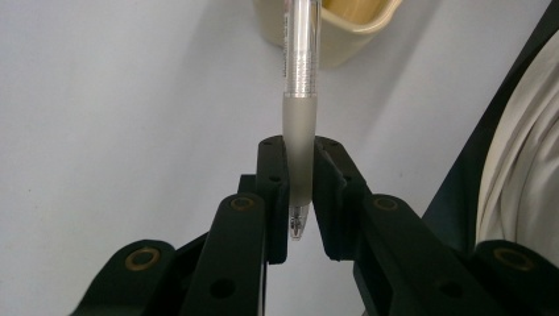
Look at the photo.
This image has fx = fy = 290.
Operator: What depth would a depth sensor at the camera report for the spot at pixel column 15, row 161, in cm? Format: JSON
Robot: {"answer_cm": 25.9}
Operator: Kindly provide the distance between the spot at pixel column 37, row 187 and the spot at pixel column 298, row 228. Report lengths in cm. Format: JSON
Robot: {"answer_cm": 27.9}
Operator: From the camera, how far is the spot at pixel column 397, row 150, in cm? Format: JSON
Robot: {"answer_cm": 26.2}
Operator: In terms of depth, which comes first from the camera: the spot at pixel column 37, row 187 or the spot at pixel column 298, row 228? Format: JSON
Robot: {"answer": "spot at pixel column 298, row 228"}
